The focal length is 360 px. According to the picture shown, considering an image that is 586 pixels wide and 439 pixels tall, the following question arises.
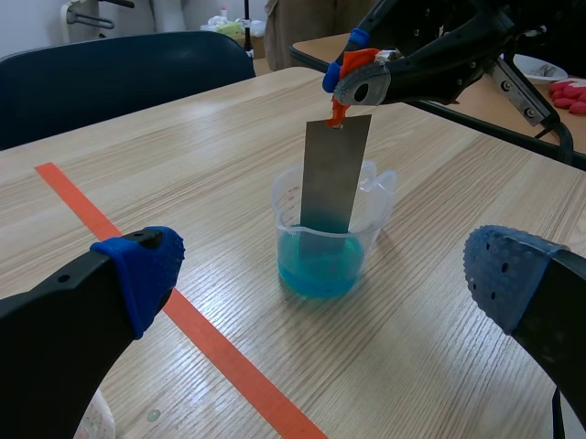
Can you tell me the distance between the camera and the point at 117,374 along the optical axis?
247mm

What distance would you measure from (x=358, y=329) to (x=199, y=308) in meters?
0.13

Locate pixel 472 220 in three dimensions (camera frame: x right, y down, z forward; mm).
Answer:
(198, -7, 401)

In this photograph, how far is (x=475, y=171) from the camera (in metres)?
0.48

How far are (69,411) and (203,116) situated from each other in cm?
52.6

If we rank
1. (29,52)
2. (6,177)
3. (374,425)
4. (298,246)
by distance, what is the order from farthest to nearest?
(29,52) > (6,177) > (298,246) > (374,425)

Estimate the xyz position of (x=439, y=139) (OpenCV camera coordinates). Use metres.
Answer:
(0.218, -0.134, 0.547)

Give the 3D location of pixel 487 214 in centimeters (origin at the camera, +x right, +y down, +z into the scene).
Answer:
(22.1, -1.4, 41.2)

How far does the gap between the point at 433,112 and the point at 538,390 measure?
1.688 ft

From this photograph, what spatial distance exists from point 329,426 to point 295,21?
1255mm

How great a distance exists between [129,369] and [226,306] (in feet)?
0.27

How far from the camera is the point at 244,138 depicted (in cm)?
50.5

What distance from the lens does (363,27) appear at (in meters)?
0.21

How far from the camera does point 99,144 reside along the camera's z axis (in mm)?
468

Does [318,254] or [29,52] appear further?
[29,52]

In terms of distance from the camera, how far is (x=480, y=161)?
0.50 metres

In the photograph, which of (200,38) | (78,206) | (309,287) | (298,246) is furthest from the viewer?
(200,38)

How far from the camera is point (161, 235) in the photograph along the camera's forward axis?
0.10m

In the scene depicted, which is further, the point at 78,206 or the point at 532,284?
the point at 78,206

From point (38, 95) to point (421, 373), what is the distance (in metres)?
0.58

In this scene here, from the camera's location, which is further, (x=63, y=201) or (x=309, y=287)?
(x=63, y=201)

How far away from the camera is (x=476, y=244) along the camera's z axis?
98 millimetres

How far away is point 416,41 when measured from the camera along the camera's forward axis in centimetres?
21.9
